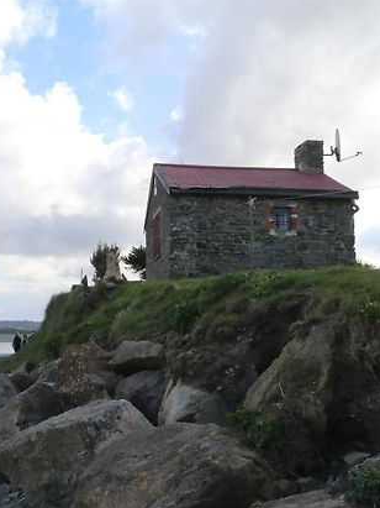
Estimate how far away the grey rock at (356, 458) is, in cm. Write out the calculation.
Edges: (346, 465), (369, 453)
Physical size ≈ 32.7 cm
Size in pixels = √((369 − 346)² + (465 − 453)²) = 26 px
Focal length ≈ 630 px
Distance = focal length × physical size ÷ size in pixels = 630 × 32.7 ÷ 26 = 792.3 cm
